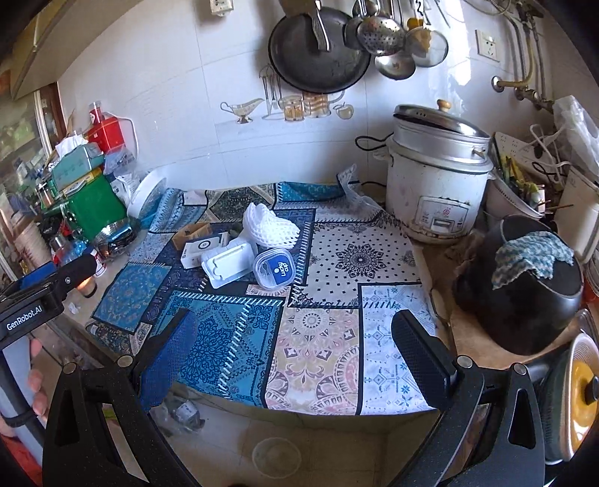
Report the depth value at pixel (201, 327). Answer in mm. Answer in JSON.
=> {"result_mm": 379}
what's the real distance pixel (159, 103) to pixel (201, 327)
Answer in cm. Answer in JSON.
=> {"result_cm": 69.1}
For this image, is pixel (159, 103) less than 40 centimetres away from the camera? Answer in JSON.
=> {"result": false}
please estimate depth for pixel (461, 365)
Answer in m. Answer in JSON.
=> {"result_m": 0.062}
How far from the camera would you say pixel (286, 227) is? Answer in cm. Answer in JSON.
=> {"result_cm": 41.3}
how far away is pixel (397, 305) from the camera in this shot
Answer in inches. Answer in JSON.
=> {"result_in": 14.3}
